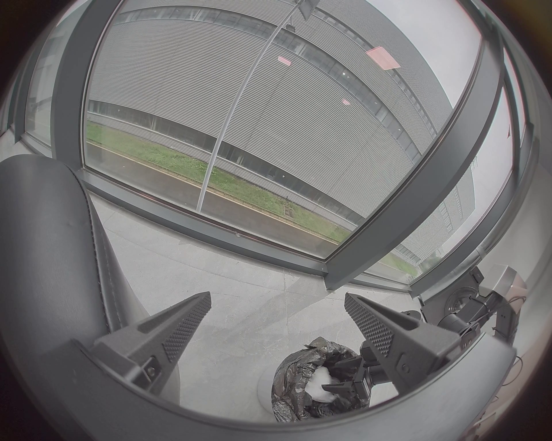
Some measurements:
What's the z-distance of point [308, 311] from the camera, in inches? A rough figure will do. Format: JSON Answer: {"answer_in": 20}
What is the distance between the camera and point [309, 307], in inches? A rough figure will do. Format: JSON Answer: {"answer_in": 21}
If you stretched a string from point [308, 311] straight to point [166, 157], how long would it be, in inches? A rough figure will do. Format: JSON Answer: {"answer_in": 29}
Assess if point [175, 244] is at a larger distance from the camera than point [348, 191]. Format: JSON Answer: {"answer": false}
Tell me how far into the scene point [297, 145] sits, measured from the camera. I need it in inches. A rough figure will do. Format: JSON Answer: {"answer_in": 16}
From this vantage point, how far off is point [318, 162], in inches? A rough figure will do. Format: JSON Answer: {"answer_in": 18}
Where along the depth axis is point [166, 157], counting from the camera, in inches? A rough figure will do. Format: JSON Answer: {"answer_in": 15}
